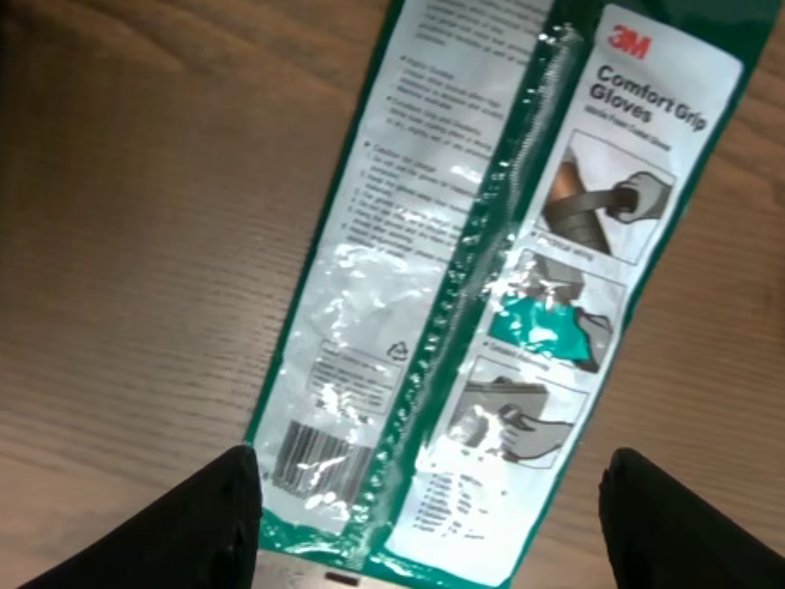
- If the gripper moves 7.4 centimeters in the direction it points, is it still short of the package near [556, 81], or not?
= Yep.
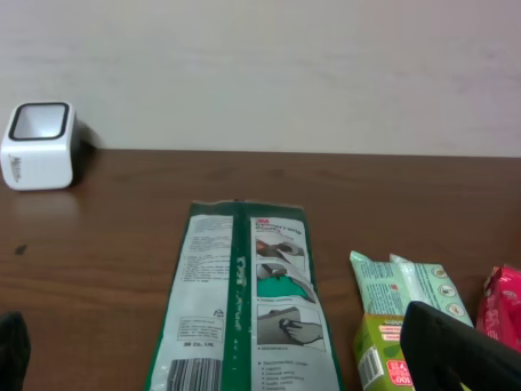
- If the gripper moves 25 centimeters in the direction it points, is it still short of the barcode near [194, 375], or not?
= Nope.
